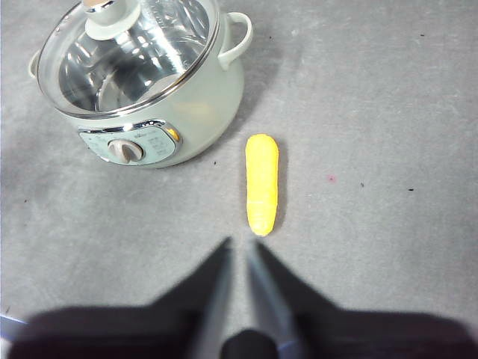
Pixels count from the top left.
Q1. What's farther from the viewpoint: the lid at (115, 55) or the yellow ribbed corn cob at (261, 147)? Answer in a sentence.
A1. Between the lid at (115, 55) and the yellow ribbed corn cob at (261, 147), the more distant from the lens is the lid.

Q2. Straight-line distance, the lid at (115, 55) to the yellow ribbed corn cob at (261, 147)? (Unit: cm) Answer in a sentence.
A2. The distance of the lid at (115, 55) from the yellow ribbed corn cob at (261, 147) is about 26.0cm.

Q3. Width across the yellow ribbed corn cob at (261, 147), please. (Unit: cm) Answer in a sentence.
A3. The yellow ribbed corn cob at (261, 147) is approximately 3.6cm in width.

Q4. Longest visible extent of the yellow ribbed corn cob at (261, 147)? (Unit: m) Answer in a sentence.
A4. In real life, the yellow ribbed corn cob at (261, 147) is about 0.130m long.

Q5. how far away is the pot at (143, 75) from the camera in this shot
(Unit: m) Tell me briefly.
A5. The pot at (143, 75) sits 0.521m from the camera.

